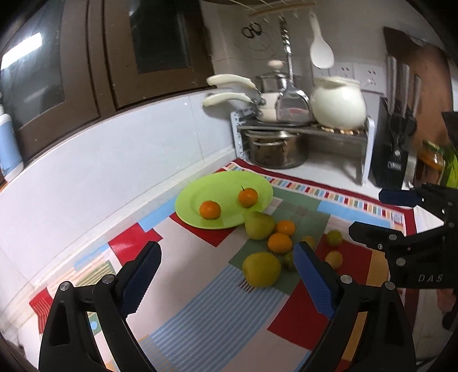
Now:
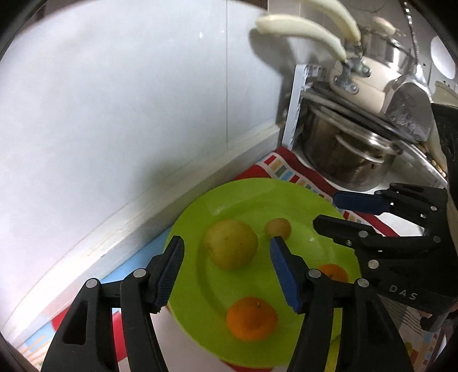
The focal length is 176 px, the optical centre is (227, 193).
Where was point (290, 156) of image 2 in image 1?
[240, 161]
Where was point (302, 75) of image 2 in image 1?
[235, 118]
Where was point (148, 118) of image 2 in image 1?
[170, 148]
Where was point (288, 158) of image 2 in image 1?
[239, 162]
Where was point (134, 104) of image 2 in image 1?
[165, 143]
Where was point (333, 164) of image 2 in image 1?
[262, 157]
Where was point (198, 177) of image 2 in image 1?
[191, 173]
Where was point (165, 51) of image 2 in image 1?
[172, 125]
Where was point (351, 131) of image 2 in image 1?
[260, 136]
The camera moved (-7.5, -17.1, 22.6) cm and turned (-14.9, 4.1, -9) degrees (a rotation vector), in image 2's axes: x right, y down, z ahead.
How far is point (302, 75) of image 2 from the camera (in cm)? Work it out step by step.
Match in image 1: (235, 118)
Lens distortion: too large to triangulate
Estimated depth: about 19.9 cm
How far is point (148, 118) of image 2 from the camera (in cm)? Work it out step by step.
Match in image 1: (170, 148)
Lens distortion: too large to triangulate
Estimated depth: about 12.7 cm
